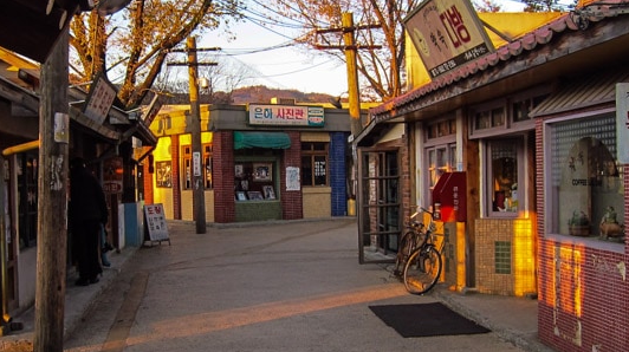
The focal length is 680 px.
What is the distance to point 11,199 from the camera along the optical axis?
8137mm

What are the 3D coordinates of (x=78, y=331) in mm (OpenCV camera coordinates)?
(-2874, 1893, 8114)

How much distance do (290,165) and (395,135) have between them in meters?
13.9

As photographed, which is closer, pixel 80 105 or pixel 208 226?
pixel 80 105

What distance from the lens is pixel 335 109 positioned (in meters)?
27.9

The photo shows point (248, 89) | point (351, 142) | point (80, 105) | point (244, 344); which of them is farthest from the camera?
point (248, 89)

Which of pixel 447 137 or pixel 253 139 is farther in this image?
pixel 253 139

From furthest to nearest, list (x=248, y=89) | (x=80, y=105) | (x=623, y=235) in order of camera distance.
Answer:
(x=248, y=89) → (x=80, y=105) → (x=623, y=235)

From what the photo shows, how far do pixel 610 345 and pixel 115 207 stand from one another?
12727 millimetres

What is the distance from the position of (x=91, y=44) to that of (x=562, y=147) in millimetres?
13586

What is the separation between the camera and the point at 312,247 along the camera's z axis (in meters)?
17.1

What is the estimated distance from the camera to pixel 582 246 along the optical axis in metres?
6.04

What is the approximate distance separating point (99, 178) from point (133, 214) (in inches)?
131

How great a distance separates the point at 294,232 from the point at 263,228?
2.20 metres

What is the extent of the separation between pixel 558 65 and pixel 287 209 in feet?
68.7

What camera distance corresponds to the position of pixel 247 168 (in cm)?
2641

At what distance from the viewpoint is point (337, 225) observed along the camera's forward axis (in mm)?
24859

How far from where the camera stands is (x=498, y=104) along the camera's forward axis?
8.88 m

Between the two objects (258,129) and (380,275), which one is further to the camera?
(258,129)

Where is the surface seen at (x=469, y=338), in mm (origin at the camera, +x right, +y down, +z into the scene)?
(1675, 1757, 7387)

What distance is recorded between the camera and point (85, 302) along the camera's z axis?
30.4ft

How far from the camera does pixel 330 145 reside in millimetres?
27896

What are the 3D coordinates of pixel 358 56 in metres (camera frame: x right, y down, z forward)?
(1.78, -4.85, 28.05)
